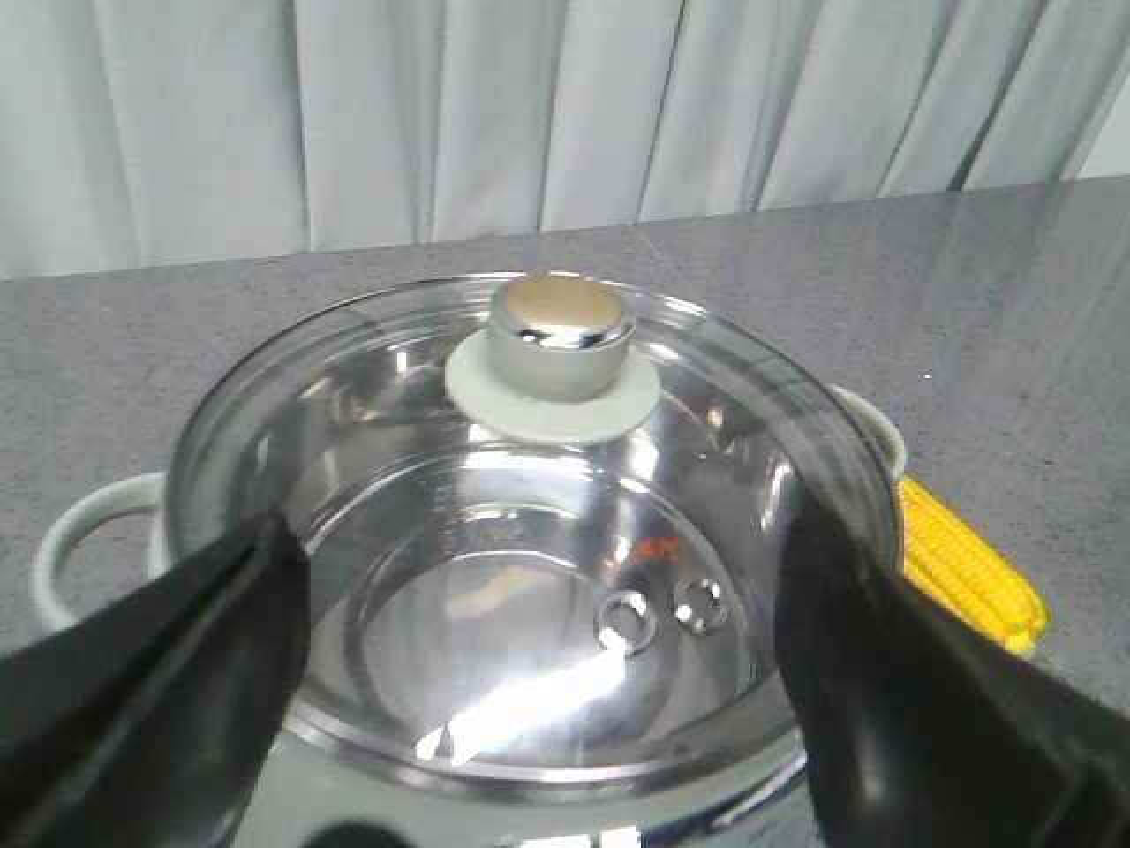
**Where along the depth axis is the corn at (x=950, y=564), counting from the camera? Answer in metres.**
0.405 metres

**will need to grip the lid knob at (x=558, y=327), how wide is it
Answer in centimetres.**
4.3 centimetres

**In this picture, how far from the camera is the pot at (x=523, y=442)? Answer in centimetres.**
26.1 centimetres

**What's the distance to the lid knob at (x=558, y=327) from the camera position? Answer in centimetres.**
25.8 centimetres

